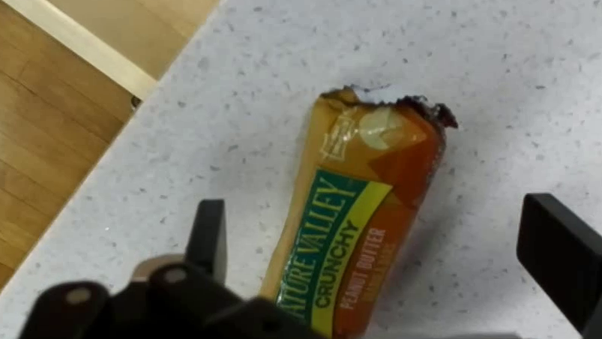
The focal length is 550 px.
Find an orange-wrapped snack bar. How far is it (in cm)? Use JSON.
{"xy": [373, 141], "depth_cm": 16.8}
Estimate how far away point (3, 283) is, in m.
1.283
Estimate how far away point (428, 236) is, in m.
0.210
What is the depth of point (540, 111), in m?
0.189
